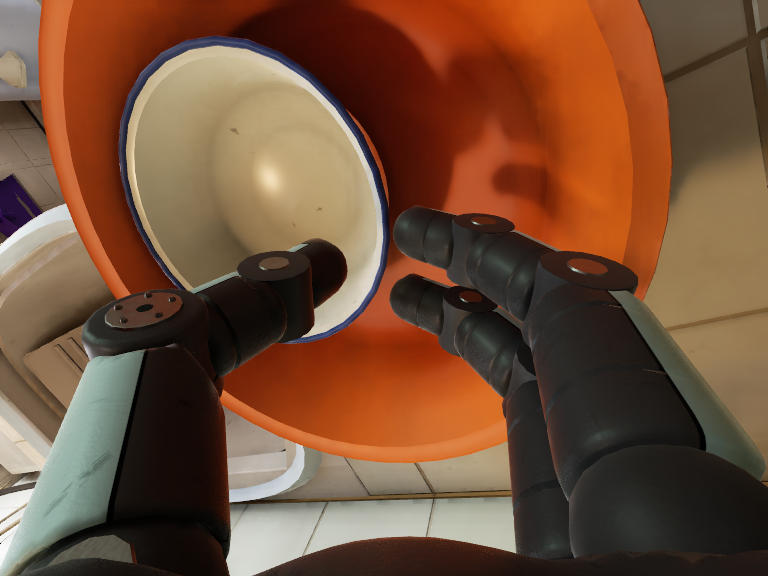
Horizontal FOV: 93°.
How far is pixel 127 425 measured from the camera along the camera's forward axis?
61 millimetres

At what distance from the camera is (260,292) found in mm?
110

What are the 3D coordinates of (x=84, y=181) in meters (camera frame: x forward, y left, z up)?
(0.220, 0.181, 0.064)

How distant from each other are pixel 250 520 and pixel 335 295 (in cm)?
42.3

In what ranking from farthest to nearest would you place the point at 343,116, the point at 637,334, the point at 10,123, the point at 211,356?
the point at 10,123, the point at 343,116, the point at 211,356, the point at 637,334

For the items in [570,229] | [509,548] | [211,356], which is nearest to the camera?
[211,356]

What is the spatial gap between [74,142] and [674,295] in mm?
372

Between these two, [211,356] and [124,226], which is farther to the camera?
[124,226]

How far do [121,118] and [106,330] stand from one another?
0.179 metres

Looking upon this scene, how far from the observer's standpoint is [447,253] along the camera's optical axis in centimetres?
12.8

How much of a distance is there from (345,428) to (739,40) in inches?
12.04

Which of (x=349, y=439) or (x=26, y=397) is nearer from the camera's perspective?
(x=349, y=439)

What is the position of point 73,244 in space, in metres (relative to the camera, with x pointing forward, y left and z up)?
(0.457, 0.390, 0.055)

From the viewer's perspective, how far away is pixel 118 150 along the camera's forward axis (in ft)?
0.700

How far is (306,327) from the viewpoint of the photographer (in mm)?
128

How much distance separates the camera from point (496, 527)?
0.336 meters

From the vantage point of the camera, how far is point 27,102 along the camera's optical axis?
1454mm

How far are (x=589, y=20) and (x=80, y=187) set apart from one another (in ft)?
0.889

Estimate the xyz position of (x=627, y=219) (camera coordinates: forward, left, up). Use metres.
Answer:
(0.140, -0.094, 0.026)

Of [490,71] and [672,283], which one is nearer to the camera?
[490,71]

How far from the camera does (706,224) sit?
20.8 centimetres

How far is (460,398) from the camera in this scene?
23.5cm

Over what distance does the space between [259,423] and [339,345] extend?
0.086 m
